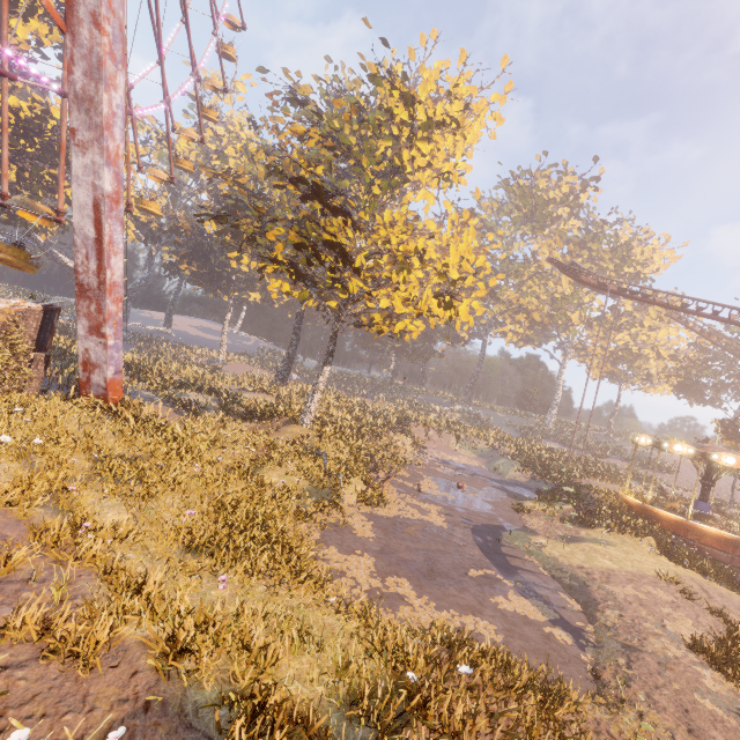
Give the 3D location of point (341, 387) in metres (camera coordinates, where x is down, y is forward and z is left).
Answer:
(3.01, 62.22, 4.76)

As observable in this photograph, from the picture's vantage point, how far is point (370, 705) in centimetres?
478

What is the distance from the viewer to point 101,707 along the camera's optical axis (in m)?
4.04

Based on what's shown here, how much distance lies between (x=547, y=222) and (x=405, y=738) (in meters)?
68.4

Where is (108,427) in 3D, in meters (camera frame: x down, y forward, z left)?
(2.14, 13.85, 9.80)

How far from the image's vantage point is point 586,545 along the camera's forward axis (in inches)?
597

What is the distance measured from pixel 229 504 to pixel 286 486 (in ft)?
7.24

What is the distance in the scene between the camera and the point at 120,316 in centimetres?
1489

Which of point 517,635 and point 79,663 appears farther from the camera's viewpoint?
point 517,635

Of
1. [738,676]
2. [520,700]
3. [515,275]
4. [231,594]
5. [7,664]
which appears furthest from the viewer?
[515,275]

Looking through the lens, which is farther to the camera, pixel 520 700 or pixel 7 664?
pixel 520 700

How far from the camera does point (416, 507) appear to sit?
1574 centimetres

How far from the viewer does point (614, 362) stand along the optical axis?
58219 millimetres

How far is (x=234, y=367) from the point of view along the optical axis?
56.3 m

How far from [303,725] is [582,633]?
822cm

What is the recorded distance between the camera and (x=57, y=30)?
33062mm

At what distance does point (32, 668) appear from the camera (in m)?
4.31

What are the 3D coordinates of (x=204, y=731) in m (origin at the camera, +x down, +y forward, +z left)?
(3.96, 4.05, 1.82)

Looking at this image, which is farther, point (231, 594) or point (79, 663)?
point (231, 594)

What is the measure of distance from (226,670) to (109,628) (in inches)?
70.9

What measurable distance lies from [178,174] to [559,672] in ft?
279

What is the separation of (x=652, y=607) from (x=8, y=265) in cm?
2560

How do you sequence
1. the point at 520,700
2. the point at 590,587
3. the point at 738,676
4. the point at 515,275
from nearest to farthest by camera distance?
the point at 520,700 → the point at 738,676 → the point at 590,587 → the point at 515,275
